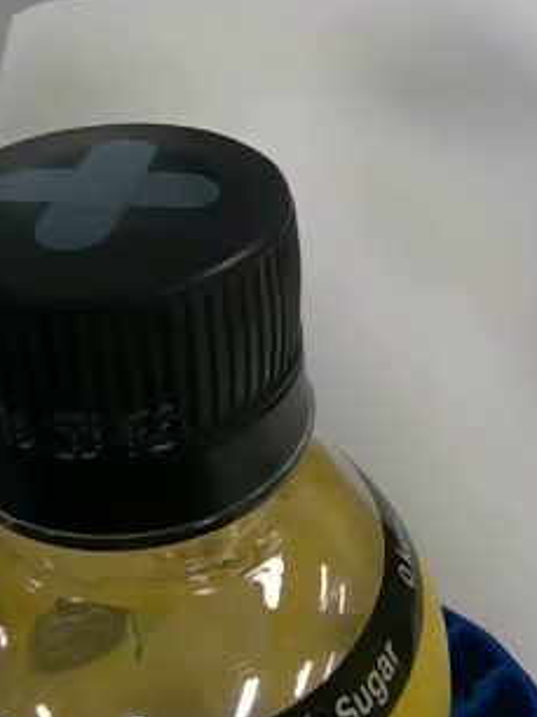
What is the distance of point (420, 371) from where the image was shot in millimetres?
385

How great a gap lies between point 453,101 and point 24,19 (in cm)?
38.4

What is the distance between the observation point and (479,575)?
1.000ft

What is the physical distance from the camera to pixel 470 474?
34.0 cm

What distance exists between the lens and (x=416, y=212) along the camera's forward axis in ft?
1.598

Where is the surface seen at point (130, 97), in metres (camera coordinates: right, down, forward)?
(-0.094, -0.178, 0.615)

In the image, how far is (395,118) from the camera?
580 millimetres

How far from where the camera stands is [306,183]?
0.514 meters

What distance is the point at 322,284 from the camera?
0.436 m

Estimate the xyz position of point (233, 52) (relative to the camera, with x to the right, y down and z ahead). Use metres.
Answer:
(-0.026, -0.227, 0.675)

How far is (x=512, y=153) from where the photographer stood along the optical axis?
537 mm

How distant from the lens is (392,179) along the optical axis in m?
0.516

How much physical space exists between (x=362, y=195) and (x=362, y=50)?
8.68 inches

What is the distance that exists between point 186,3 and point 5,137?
0.281 m

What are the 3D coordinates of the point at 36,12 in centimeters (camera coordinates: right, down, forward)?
(-20.0, -29.9, 77.0)

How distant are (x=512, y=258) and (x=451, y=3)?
1.239ft

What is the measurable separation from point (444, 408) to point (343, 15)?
18.36 inches
